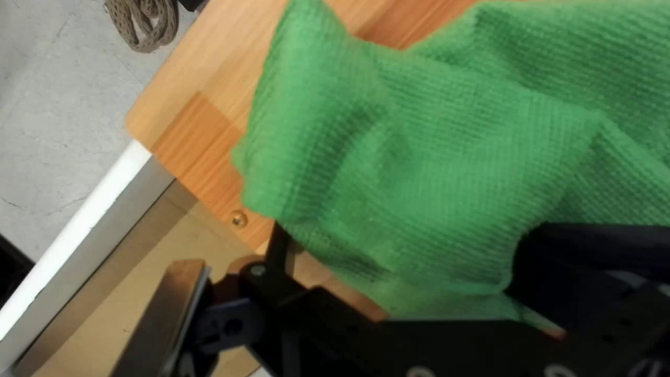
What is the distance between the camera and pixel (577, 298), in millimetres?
94 millimetres

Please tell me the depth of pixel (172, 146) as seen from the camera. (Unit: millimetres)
170 millimetres

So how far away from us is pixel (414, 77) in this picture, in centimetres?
13.1 centimetres

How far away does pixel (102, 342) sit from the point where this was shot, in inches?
12.9 inches

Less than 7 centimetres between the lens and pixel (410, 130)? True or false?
False

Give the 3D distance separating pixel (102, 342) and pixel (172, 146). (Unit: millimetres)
250 millimetres

